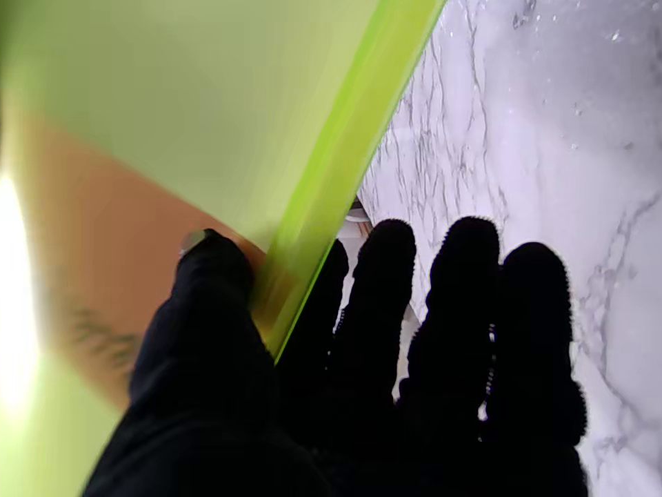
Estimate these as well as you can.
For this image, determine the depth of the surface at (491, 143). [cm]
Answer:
That's 28.6 centimetres.
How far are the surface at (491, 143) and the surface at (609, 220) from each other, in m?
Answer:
Looks like 0.114 metres.
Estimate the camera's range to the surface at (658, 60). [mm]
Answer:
It's 154 millimetres away.
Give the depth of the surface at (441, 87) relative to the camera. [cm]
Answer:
About 34.6 centimetres.
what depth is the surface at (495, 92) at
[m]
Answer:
It's about 0.267 metres away.
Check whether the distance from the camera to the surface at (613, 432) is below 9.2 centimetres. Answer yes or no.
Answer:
no
